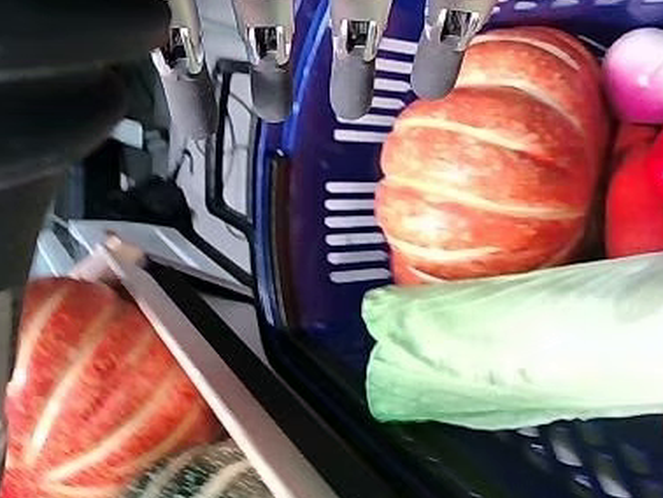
I want to know how far the surface at (620, 262) is from the camera. Answer in centimeters. roughly 30 cm
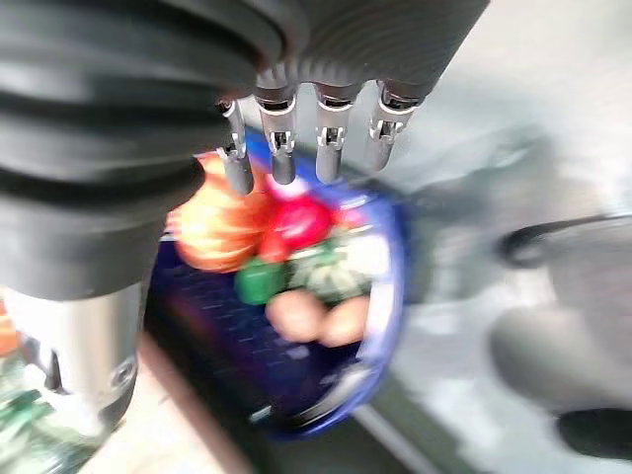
I want to know how far the surface at (527, 237) is from the camera. Answer in centimeters. roughly 57 cm
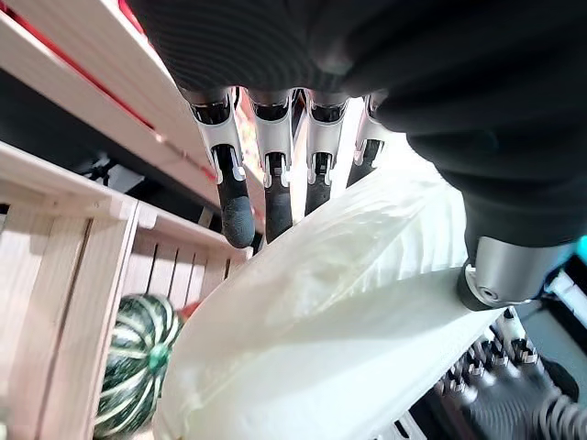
I want to know how far the surface at (54, 267) is from the camera. Answer in centimeters. roughly 45 cm
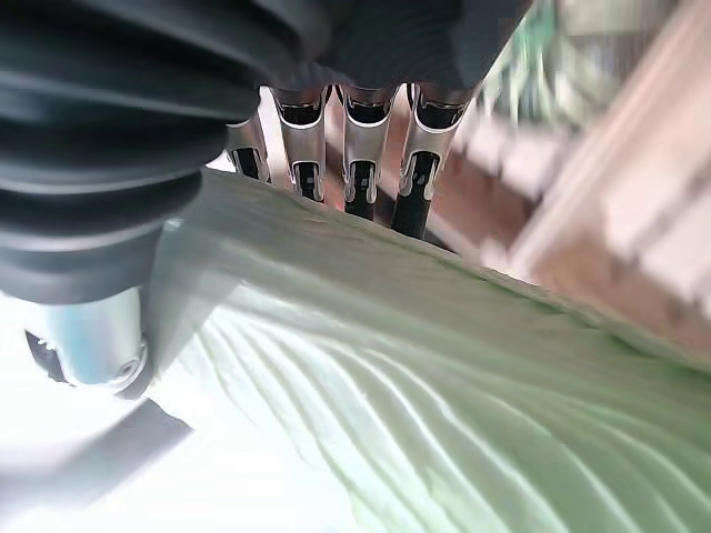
I want to know how far the surface at (38, 311) is from the camera. Answer in centimeters. roughly 6 cm
